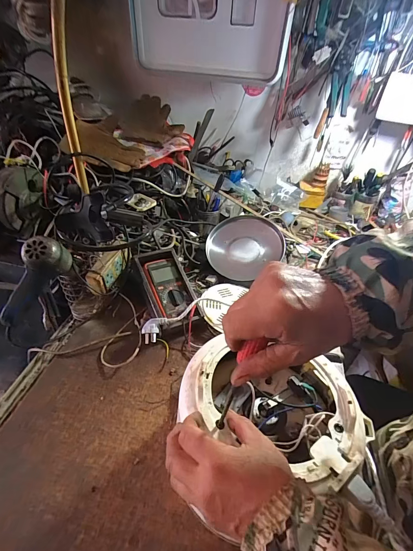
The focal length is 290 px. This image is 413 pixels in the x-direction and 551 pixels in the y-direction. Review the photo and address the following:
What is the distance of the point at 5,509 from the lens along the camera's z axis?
0.387 meters

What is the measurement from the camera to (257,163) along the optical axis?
1148mm

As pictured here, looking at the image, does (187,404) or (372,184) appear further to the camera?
(372,184)

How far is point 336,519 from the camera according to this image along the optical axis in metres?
0.226

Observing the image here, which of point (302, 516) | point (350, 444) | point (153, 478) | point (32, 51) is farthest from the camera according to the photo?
point (32, 51)

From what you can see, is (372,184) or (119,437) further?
(372,184)

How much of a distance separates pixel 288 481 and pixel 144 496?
10.39 inches

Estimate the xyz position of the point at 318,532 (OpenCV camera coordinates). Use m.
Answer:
(0.084, 0.193, 0.216)

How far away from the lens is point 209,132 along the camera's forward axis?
1168 millimetres

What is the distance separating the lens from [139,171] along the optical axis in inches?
35.97

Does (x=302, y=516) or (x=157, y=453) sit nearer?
(x=302, y=516)

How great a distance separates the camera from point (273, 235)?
838mm

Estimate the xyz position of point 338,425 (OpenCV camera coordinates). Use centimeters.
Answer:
(16.2, 18.4, 35.4)

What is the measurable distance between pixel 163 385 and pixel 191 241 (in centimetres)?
43.9

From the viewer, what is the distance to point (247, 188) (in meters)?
1.004

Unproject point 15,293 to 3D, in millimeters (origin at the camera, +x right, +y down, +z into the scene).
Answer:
(-307, 28, 464)

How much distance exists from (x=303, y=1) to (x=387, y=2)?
0.230 metres

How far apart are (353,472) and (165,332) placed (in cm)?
41.6

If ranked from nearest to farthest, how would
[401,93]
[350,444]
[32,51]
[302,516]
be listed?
[302,516] → [350,444] → [401,93] → [32,51]

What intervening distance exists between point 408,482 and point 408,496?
1.3 cm

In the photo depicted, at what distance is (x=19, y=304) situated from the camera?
471 millimetres

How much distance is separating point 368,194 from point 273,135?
0.415 metres

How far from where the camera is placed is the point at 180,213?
96.8 centimetres
